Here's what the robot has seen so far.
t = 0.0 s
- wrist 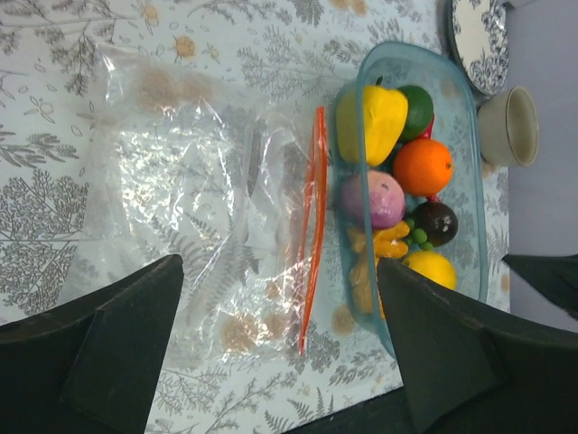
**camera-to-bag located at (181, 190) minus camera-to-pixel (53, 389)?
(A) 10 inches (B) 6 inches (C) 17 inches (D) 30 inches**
A

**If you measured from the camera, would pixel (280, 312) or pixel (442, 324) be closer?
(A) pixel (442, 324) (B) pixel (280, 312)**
A

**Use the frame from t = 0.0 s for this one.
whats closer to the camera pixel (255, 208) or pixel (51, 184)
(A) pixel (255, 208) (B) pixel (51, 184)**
B

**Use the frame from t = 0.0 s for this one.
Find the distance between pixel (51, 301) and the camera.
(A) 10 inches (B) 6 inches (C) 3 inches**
A

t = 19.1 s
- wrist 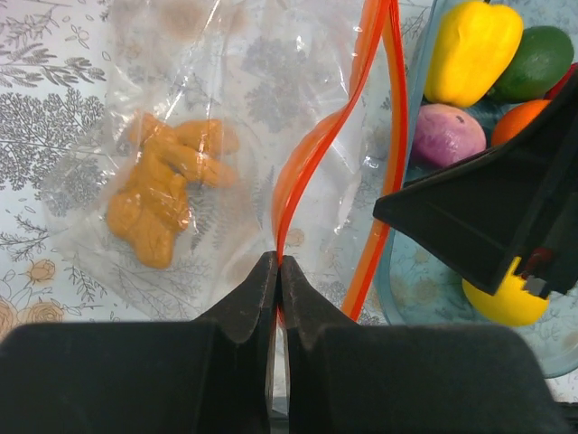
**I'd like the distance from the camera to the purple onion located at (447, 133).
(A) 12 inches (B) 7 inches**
A

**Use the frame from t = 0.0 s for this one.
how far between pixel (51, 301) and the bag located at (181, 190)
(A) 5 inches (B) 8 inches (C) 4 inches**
A

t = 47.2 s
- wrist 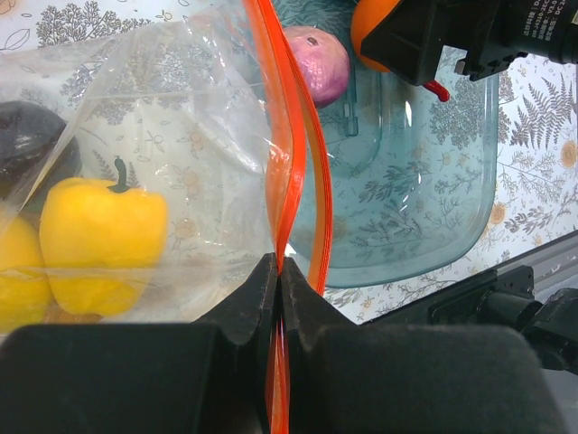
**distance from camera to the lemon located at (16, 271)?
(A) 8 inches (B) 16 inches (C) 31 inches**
A

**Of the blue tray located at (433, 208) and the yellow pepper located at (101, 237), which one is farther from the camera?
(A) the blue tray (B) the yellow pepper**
A

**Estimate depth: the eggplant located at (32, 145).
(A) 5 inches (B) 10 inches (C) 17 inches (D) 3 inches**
B

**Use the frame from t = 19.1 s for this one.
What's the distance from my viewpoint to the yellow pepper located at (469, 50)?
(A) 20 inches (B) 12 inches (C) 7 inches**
B

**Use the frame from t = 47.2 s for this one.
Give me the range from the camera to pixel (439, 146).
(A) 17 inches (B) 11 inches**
A

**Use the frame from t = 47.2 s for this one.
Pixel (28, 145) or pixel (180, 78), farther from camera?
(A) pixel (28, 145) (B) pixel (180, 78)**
B

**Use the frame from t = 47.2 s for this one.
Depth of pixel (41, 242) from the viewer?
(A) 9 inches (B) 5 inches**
A

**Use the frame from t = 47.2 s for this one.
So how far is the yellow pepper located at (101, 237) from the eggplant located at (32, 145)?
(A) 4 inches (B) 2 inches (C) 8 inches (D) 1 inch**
A

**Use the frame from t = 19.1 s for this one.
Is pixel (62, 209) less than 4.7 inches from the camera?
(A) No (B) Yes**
A

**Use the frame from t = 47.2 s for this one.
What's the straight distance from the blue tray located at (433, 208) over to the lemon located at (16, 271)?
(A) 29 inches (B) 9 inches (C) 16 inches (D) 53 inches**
C

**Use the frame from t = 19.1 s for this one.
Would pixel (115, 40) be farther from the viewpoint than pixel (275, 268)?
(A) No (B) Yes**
B

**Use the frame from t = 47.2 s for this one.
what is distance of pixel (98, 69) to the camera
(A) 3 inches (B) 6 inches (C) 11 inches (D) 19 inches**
C

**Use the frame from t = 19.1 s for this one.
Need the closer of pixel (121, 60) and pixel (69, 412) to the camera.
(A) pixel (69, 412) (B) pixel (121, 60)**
A

